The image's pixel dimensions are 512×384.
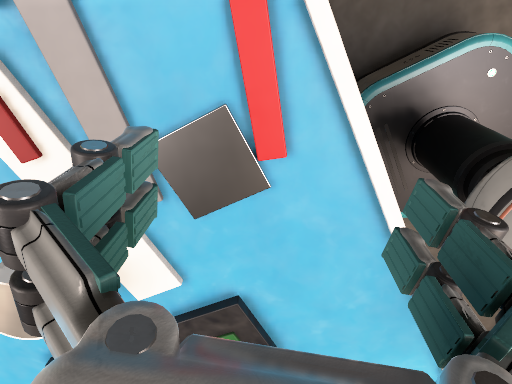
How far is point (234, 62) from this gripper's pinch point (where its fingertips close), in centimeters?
20.1

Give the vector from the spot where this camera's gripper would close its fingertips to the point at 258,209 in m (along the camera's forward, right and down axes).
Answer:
(0.230, -0.009, 0.019)

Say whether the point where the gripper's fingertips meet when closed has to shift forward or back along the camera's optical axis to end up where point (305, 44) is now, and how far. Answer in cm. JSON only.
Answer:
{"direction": "forward", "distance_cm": 13.8}

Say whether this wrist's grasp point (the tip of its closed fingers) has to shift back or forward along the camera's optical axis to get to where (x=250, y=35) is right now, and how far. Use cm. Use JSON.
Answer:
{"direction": "forward", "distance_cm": 12.8}

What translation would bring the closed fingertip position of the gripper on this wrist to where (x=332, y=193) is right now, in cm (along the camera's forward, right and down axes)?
(21.4, 8.0, -0.1)

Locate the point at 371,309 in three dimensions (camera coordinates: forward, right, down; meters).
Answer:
(0.455, 0.175, 0.178)

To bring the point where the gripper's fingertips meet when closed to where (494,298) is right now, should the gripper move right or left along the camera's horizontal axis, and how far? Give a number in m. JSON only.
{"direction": "right", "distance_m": 0.060}

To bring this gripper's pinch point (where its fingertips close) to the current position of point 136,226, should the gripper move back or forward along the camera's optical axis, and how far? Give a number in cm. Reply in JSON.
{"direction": "back", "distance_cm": 1.9}

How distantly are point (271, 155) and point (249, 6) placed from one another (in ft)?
0.466

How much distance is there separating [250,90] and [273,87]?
2.3cm

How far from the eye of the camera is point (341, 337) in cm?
49.0

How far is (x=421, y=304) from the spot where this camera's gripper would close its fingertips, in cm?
7.5

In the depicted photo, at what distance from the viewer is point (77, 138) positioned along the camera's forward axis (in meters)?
0.345

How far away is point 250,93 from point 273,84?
24mm

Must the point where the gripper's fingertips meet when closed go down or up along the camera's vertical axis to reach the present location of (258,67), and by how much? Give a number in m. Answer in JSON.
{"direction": "up", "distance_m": 0.122}

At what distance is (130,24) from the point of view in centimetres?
28.6

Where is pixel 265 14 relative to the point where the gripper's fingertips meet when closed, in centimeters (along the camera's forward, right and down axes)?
(11.9, -0.3, -16.1)

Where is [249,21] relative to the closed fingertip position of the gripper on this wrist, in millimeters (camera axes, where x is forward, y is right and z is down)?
(122, -18, -156)

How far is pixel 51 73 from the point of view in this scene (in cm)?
31.1

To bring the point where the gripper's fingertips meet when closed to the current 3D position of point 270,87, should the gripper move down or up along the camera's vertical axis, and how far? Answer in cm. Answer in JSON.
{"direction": "up", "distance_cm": 10.6}
